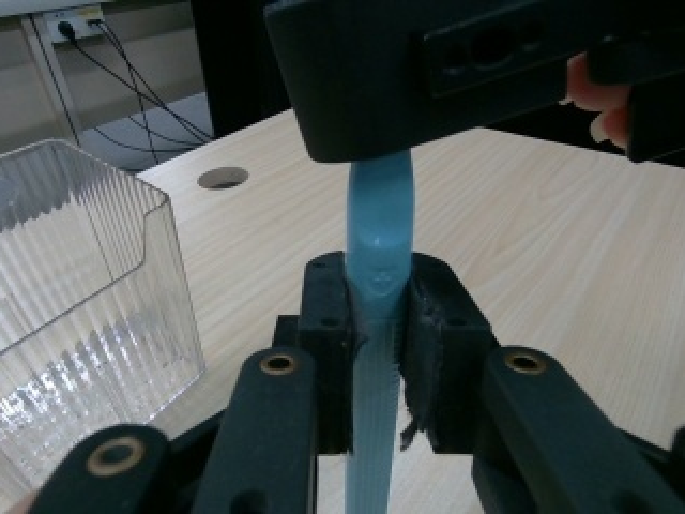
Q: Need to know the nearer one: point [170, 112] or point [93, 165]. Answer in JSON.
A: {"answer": "point [93, 165]"}
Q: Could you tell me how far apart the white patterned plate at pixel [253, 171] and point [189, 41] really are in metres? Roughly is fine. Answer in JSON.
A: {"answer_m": null}
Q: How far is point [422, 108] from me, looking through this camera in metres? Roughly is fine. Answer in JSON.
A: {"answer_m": 0.08}
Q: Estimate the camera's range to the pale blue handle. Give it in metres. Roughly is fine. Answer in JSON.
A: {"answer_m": 0.09}
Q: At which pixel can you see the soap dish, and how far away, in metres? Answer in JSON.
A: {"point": null, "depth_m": null}
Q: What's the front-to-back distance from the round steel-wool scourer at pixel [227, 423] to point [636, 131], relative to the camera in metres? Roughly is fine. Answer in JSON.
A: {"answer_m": null}
